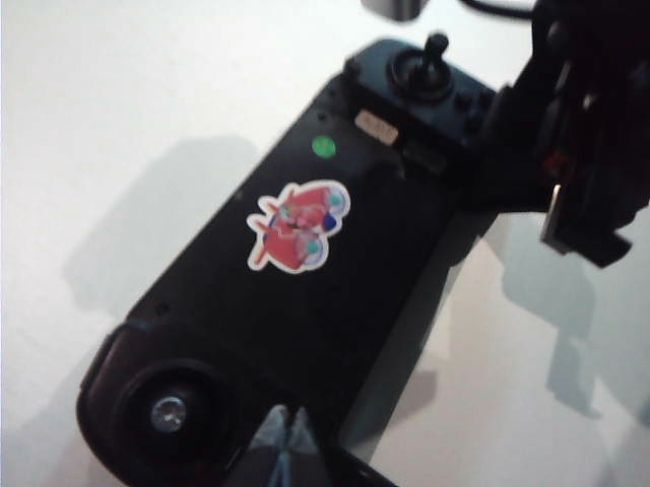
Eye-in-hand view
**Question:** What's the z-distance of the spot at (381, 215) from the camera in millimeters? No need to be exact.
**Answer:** about 189 millimetres

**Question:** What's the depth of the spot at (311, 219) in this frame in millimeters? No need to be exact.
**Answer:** about 182 millimetres

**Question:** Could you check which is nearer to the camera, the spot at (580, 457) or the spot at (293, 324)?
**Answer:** the spot at (293, 324)

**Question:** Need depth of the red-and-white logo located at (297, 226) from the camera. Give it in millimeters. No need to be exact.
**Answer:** about 179 millimetres

